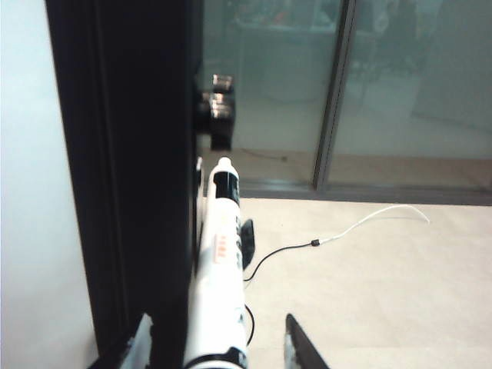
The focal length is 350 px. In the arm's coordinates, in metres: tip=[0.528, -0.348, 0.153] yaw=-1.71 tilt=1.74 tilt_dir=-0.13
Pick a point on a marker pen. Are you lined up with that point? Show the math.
Marker pen: pixel (217, 261)
Spot straight below the gripper: (217, 319)
Offset right in the picture: about -0.002 m
Offset up in the picture: about 0.016 m
Picture right, in the arm's axes = (cos(yaw), sin(yaw)) = (cos(-1.71), sin(-1.71)) = (-0.139, -0.990)
Picture up, in the arm's axes = (-sin(yaw), cos(yaw)) = (0.990, -0.139)
Move = offset right * picture right + offset up * picture up = -0.002 * (-0.139, -0.990) + 0.016 * (0.990, -0.139) = (0.016, 0.000) m
New position = tip + move = (0.528, -0.348) + (0.016, 0.000) = (0.544, -0.348) m
Length of the move = sqrt(0.016^2 + 0.000^2) = 0.016 m
Lined up (within 0.02 m)? 0.016 < 0.02, so yes
